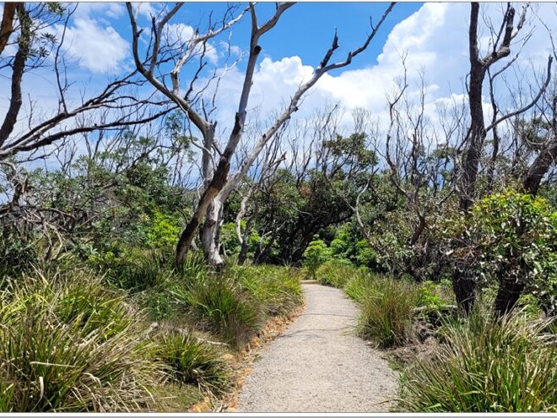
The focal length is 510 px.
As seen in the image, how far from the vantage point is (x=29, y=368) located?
3.79 m

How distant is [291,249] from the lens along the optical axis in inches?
881

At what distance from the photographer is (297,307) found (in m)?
10.7

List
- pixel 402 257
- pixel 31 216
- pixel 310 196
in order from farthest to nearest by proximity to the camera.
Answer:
pixel 310 196
pixel 402 257
pixel 31 216

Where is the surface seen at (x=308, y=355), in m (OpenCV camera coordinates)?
(0.41, 1.98, 6.90)

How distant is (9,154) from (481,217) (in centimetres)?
734

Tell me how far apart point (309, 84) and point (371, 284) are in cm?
492

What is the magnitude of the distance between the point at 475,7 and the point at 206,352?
6401 mm

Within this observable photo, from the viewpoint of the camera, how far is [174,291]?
7.82m

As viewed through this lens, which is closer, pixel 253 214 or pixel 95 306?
pixel 95 306

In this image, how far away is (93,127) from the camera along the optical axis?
9.52m

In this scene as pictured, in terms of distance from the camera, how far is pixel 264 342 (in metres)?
7.88

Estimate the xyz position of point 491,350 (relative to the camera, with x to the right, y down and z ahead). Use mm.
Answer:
(1842, 1226, 4327)

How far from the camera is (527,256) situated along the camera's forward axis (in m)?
5.72

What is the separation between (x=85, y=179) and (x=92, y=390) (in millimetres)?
4512

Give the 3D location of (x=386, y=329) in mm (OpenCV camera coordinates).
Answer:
(1588, 1779, 7476)

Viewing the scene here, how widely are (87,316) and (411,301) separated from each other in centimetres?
480

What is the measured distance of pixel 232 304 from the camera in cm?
741

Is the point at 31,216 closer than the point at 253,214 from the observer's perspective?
Yes

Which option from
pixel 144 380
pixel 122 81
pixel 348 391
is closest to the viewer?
pixel 144 380

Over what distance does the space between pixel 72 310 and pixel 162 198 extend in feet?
18.2

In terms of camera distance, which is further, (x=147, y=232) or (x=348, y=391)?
(x=147, y=232)

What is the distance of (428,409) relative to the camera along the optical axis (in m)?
4.03
